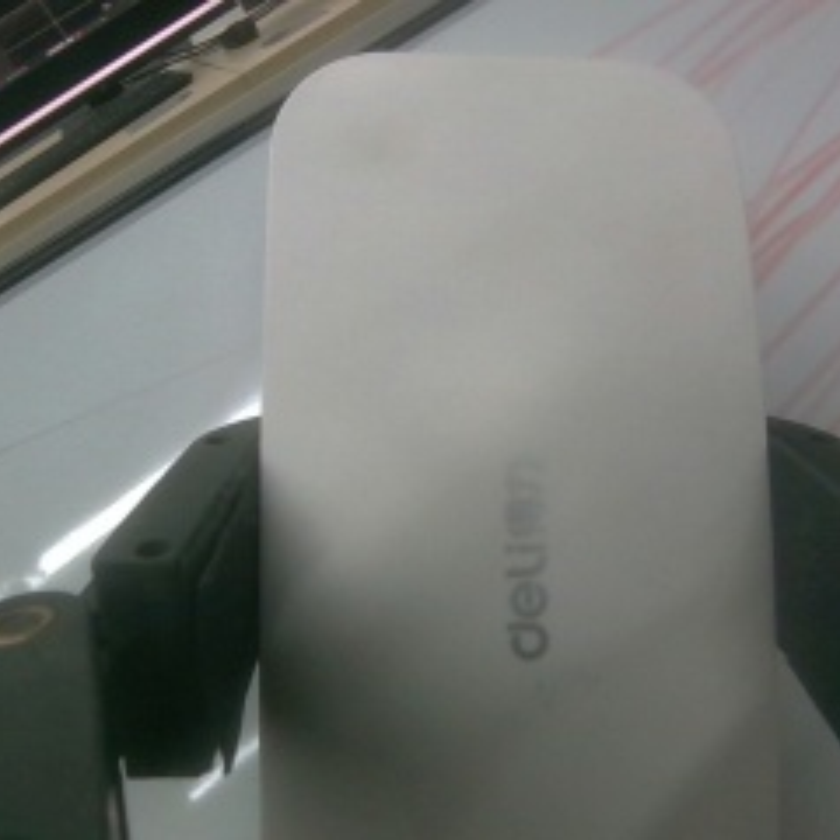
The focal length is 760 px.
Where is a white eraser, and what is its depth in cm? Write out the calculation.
Position in the image: (509, 435)
Edge pixels: (264, 446), (764, 446)
Apparent size = 764 − 264 = 500 px
True size ≈ 6.1 cm
Distance = focal length × true size ÷ apparent size = 760 × 6.1 ÷ 500 = 9.3 cm
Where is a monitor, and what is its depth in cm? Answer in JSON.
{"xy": [26, 61], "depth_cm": 139.0}
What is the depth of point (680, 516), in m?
0.091
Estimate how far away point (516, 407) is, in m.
0.091
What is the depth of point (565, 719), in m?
0.088
